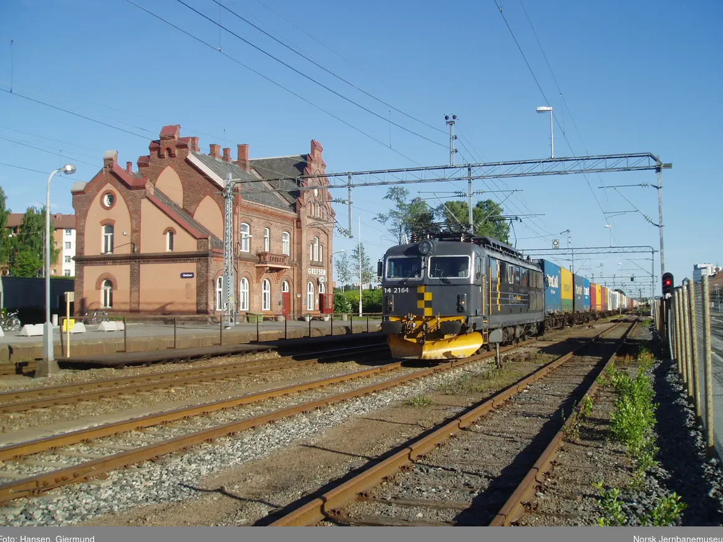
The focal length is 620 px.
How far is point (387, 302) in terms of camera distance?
17.0m

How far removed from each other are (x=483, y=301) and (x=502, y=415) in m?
7.09

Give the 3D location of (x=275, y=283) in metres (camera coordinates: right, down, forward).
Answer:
(-5.83, 0.83, 42.18)

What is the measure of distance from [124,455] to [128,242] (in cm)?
3398

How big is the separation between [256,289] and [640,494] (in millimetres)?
35377

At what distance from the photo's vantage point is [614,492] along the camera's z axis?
539 centimetres

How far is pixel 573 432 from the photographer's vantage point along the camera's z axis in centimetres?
846

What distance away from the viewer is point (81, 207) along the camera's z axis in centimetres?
4042

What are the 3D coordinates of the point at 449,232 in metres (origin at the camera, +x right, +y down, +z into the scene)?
(2.68, -1.18, 18.77)

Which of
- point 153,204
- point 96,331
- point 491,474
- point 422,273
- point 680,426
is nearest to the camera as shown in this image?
point 491,474

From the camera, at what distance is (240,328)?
3142 cm

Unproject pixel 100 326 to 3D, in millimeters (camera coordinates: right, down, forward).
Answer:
(-12278, 2597, 29207)

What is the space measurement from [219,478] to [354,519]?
2.09 meters

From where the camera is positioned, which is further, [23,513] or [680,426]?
[680,426]

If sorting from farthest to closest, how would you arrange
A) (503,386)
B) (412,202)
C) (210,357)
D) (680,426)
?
1. (412,202)
2. (210,357)
3. (503,386)
4. (680,426)

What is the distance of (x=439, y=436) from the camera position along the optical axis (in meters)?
8.07

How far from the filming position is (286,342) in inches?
940

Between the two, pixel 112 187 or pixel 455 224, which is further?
pixel 112 187

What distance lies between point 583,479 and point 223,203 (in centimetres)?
3456

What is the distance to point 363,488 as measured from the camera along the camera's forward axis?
19.9 feet

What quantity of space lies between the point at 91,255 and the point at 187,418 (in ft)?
108

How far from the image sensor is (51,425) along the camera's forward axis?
32.9ft

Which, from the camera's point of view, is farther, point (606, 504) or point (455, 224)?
point (455, 224)
